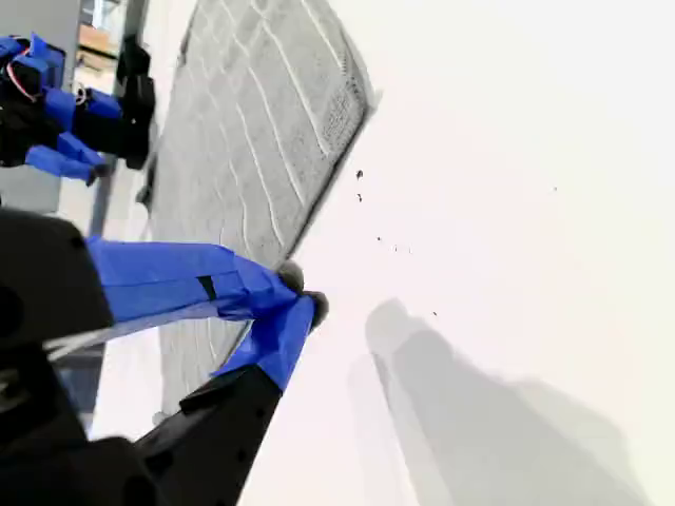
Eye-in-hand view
(1) Is the spot at [423, 84] nearer the camera than the spot at [635, 39] is? (yes/no)
Solution: No.
(2) From this vantage point, how far off is the spot at [520, 159]? (in inches) Leave out the unit.
Solution: 4.3
(3) What's the distance from my viewpoint to the spot at [307, 181]? (in inches) Leave out the unit.
Solution: 7.4
(4) Say the depth of the spot at [436, 15]. (in inches) Leave out the unit.
Solution: 5.4
